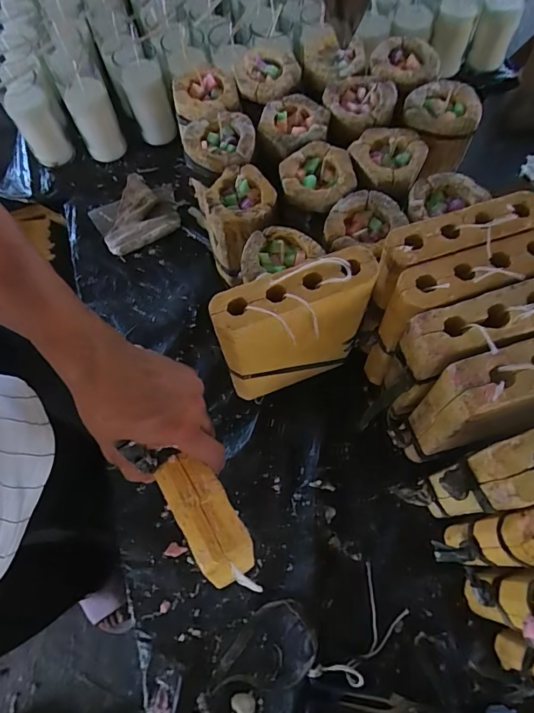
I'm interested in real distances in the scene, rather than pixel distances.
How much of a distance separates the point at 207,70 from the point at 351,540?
0.629m

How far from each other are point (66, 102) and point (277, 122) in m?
0.342

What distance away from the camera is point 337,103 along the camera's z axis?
558 millimetres

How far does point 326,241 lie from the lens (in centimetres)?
47.8

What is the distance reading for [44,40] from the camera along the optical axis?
25.54 inches

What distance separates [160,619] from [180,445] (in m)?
0.256

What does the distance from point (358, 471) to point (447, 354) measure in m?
0.210

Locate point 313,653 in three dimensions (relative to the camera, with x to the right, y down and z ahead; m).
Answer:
(0.047, 0.305, 0.441)

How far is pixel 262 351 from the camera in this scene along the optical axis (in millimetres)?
442

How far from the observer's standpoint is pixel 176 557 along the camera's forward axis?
0.486 metres

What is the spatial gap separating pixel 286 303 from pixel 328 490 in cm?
24.5

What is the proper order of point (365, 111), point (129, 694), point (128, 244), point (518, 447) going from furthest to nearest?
point (129, 694)
point (128, 244)
point (365, 111)
point (518, 447)

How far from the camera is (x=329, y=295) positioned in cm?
39.1

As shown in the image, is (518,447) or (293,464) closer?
(518,447)

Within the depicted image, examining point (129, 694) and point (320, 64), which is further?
point (129, 694)

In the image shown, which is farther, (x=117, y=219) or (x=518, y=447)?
(x=117, y=219)

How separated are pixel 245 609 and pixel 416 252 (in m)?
0.410

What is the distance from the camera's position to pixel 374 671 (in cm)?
43.9

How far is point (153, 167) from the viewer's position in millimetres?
711

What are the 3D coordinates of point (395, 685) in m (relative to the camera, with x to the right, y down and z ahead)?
(0.130, 0.333, 0.434)

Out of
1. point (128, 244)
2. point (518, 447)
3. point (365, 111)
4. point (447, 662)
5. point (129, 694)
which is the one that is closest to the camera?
point (518, 447)

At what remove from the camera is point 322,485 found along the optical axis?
0.505 metres

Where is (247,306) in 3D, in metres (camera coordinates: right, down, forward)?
(-0.018, -0.045, 0.386)
